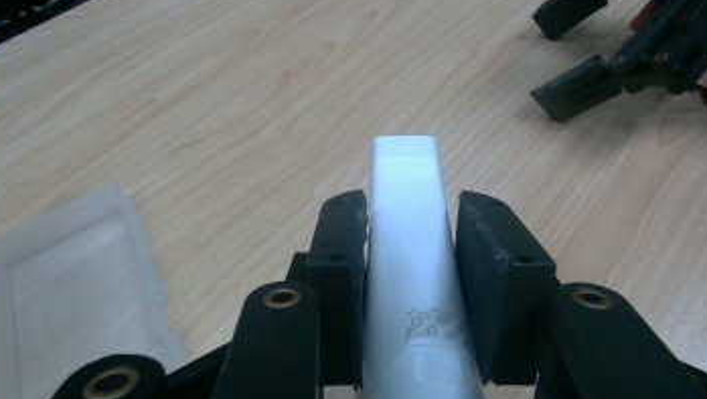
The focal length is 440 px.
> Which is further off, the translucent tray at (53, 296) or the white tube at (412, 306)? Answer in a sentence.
My answer is the translucent tray.
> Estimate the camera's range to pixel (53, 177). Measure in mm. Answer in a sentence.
It's 277 mm away.
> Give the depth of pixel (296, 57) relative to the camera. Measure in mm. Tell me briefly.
322 mm, roughly.
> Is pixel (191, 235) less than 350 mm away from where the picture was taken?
Yep.
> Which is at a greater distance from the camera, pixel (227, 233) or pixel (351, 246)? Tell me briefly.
Pixel (227, 233), I'd say.
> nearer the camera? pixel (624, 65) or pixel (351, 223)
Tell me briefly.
Going with pixel (351, 223).
